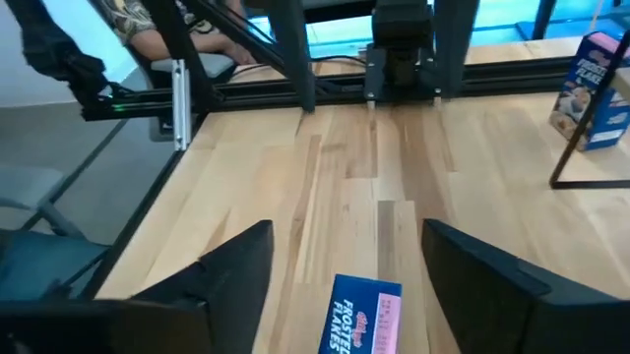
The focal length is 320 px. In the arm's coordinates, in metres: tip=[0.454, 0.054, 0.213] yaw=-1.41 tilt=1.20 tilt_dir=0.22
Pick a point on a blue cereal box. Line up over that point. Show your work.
Blue cereal box: pixel (364, 306)
Going straight down, the gripper lands at: (366, 341)
Error right in the picture ≈ 0.000 m
Error up in the picture ≈ 0.019 m
Picture right, in the arm's axes = (cos(yaw), sin(yaw)) = (cos(-1.41), sin(-1.41)) = (0.160, -0.987)
Picture up, in the arm's axes = (-sin(yaw), cos(yaw)) = (0.987, 0.160)
Move = error right * picture right + error up * picture up = 0.000 * (0.160, -0.987) + 0.019 * (0.987, 0.160) = (0.019, 0.003) m
New position = tip + move = (0.454, 0.054) + (0.019, 0.003) = (0.473, 0.057) m
Distance to move = sqrt(0.019^2 + 0.003^2) = 0.019 m
Lined up already (within 0.02 m)? 0.019 < 0.02, so yes
